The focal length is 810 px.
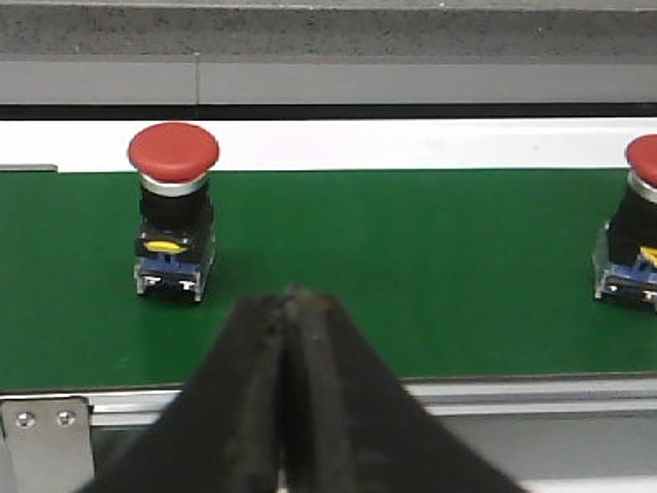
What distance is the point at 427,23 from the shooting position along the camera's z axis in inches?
22.64

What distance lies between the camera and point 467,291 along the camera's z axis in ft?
1.275

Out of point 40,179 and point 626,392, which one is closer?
point 626,392

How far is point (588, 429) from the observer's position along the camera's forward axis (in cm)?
42.4

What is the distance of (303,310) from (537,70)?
1.820 feet

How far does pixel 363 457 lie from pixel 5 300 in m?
0.317

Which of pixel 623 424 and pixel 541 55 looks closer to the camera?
pixel 623 424

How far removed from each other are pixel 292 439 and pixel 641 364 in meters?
0.290

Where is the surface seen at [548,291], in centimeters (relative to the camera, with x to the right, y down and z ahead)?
(10.3, 2.1, 39.3)

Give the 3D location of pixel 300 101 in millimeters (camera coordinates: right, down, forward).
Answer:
(-21, -112, 618)

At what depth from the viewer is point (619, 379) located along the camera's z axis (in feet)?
1.179

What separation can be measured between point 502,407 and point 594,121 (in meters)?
0.356

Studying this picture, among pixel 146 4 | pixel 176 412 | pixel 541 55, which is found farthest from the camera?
pixel 541 55

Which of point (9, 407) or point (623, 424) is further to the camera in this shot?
point (623, 424)

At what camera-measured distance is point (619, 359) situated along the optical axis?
1.191ft

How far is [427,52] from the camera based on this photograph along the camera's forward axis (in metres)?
0.592

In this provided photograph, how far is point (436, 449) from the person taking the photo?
0.258 ft

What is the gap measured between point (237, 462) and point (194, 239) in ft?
0.902

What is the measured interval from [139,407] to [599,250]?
0.221m

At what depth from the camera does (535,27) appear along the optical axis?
58.8 cm

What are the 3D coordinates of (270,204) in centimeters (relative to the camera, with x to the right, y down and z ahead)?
(-3.1, -2.2, 42.8)

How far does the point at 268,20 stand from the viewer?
557mm

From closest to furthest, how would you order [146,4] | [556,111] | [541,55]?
[146,4]
[541,55]
[556,111]
